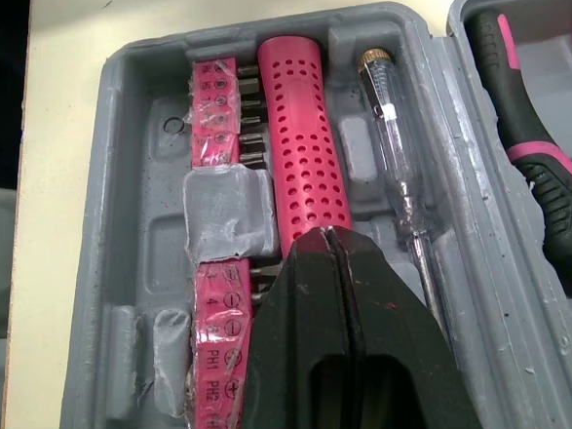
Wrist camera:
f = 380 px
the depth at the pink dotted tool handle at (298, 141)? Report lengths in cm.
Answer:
Maybe 12.1 cm.
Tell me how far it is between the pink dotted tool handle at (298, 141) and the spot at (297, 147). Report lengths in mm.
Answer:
Estimated: 2 mm.
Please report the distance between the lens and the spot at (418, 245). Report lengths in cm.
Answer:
That's 11.1 cm.
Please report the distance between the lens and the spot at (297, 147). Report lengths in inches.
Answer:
Looks like 4.7 in.
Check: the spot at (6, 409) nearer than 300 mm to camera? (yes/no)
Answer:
yes
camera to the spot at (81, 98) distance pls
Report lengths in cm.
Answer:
Somewhere near 16.2 cm.
